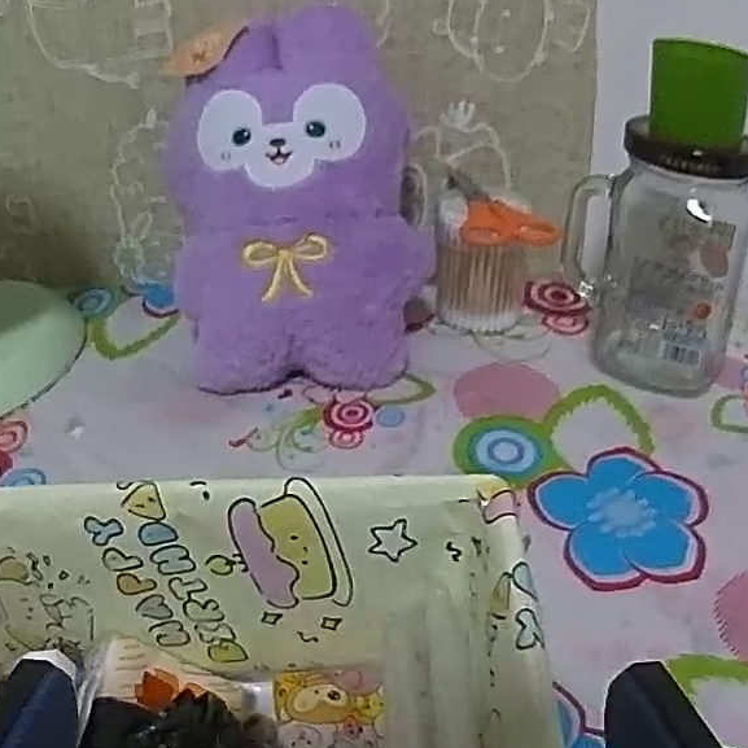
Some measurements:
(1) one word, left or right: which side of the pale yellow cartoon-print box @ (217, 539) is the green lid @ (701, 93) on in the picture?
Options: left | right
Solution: right
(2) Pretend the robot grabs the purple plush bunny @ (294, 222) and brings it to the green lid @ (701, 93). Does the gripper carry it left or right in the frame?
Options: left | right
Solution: right
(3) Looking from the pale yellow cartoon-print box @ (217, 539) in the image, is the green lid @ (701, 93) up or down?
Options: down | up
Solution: up
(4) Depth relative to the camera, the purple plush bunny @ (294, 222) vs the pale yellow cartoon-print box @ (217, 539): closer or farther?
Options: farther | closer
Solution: farther
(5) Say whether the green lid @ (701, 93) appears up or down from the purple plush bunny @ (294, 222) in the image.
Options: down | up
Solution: up
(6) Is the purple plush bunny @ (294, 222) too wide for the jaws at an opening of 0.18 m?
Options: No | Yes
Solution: No
